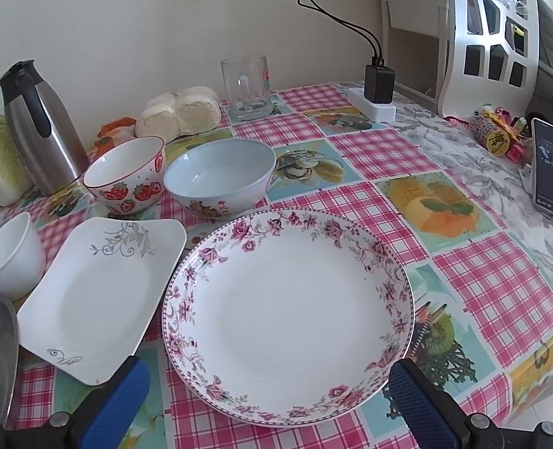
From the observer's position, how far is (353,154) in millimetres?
382

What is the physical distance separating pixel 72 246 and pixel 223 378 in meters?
0.23

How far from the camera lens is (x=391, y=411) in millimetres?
147

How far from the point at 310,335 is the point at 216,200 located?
0.446 ft

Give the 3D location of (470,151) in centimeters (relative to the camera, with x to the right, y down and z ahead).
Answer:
(32.2, -13.7, 39.3)

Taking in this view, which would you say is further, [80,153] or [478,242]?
[80,153]

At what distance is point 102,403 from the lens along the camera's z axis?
61 mm

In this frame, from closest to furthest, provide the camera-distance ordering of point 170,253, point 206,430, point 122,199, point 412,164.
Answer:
1. point 206,430
2. point 170,253
3. point 122,199
4. point 412,164

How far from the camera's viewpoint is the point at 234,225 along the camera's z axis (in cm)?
25.1

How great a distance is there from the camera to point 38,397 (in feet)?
0.52

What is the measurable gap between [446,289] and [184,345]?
0.22 meters

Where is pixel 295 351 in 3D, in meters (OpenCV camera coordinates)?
(0.014, 0.087, 0.185)

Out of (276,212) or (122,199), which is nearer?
(276,212)

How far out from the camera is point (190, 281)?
21.9cm

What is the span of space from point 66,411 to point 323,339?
223 mm

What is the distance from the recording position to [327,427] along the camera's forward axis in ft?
0.47

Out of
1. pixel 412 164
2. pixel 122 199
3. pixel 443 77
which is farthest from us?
pixel 443 77

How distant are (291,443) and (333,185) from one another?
267mm

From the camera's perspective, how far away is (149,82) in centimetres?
56.6

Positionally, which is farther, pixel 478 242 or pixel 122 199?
pixel 122 199

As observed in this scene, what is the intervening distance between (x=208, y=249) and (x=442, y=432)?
21.5 cm

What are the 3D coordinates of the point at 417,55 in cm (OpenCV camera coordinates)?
(40.7, -51.8, 66.8)

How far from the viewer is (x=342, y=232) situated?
0.799 ft
